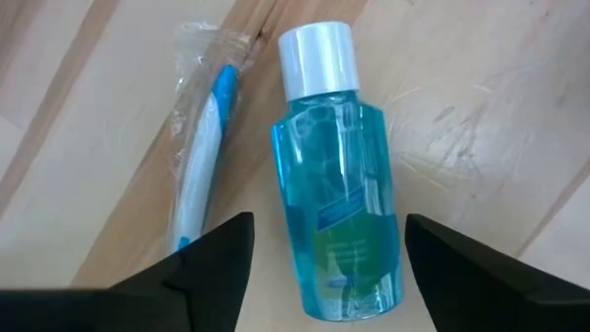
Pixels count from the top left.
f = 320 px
Estimate the distance that separates the white cap at x=319, y=61 and the surface at x=474, y=90. In centimetres, please. Return JSON.
Answer: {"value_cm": 5.6}
How long would a straight line from the surface at x=241, y=322 to the surface at x=333, y=160 be (centimetres)? Return JSON.
Answer: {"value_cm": 7.7}
what depth is the white cap at x=319, y=61 at
In centimetres, please. Return JSON.
Answer: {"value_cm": 9.0}
Tell which is farther away: the surface at x=333, y=160 or the surface at x=241, y=322. Return JSON.
Answer: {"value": "surface at x=241, y=322"}
What distance separates the surface at x=263, y=278 from the camera (centimetres)? Return JSON.
Answer: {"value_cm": 12.1}
Estimate the real-world distance between the surface at x=263, y=278 and the surface at x=581, y=77. In centimetres, please. Return JSON.
Answer: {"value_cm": 12.9}
